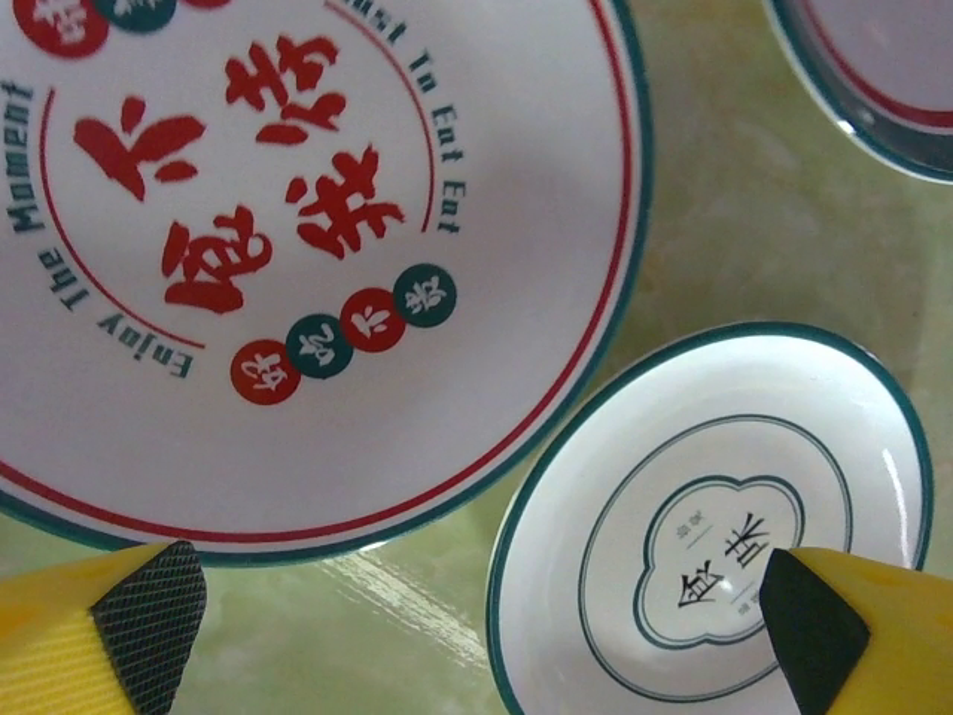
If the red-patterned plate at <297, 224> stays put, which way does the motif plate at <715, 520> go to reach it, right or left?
Left.

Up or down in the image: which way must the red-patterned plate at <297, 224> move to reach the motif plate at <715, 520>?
Down.

